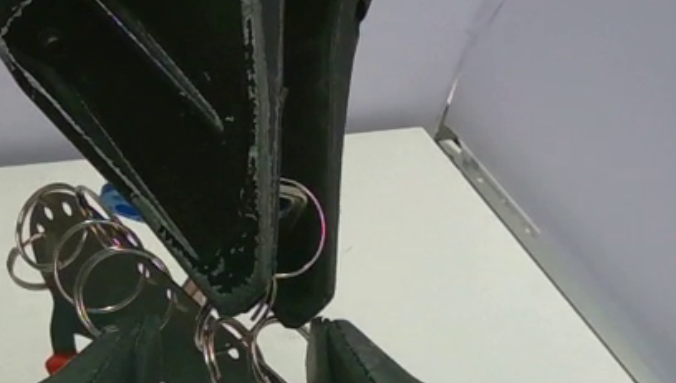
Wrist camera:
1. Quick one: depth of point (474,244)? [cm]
Relative to the camera, point (474,244) sits at a depth of 77.5 cm.
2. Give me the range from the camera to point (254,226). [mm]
Along the camera's viewing axis, point (254,226) is 141 mm out.
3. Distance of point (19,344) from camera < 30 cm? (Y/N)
N.
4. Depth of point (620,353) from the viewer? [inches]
Point (620,353) sits 27.4 in from the camera.
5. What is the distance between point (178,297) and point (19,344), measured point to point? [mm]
The distance separating point (178,297) and point (19,344) is roughly 461 mm.
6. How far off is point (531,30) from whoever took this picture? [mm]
In camera coordinates, point (531,30) has a depth of 811 mm.
